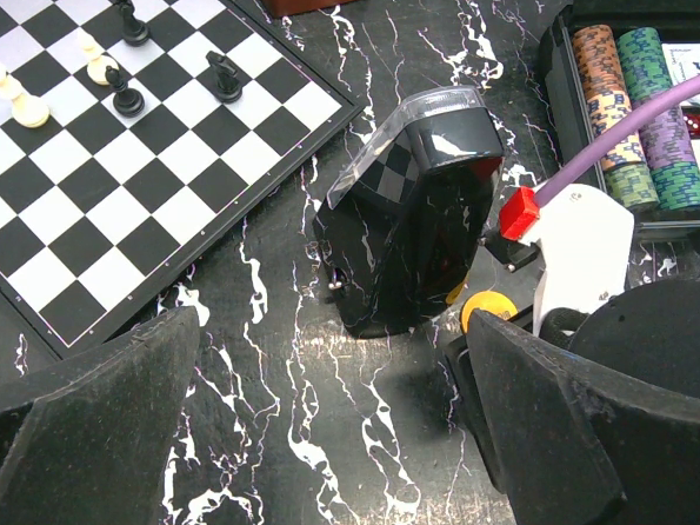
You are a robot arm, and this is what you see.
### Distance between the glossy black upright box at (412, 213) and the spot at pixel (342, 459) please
210 mm

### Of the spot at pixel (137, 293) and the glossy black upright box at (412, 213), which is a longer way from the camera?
The spot at pixel (137, 293)

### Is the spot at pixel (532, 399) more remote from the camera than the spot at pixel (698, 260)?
No

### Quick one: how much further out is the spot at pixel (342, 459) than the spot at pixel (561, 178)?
146 mm

